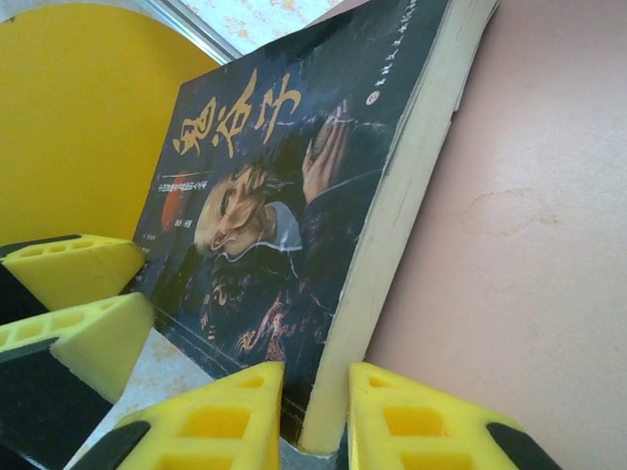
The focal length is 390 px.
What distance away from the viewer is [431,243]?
10.5cm

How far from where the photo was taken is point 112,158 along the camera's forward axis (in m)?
0.261

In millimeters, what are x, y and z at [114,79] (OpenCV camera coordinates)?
(-135, -105, 263)

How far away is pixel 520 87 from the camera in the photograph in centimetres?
10.5

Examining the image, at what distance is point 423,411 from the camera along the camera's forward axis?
7.0cm

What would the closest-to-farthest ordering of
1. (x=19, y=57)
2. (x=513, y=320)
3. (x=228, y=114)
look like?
(x=513, y=320), (x=228, y=114), (x=19, y=57)

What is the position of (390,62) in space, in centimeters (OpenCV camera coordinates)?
(2.4, -5.4, 12.0)

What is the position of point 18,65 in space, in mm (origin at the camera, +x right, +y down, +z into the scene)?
(-176, -101, 232)

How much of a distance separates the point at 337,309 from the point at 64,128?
23.4cm

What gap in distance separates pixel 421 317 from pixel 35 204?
24.2 cm

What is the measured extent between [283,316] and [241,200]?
0.064m

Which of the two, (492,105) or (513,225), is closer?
(513,225)

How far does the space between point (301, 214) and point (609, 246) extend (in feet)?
0.272

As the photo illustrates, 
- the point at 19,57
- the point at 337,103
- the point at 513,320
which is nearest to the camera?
the point at 513,320

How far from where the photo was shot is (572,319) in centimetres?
7.2

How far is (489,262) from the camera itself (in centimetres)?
9.0

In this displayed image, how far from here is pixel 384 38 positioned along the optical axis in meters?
0.126

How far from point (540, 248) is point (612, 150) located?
2.5cm

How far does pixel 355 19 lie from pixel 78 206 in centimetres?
20.7

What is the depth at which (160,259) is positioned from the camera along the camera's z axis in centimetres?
20.8

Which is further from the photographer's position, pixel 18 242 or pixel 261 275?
pixel 18 242

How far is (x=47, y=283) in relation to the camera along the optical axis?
0.203m

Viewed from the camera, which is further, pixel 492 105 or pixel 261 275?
pixel 261 275
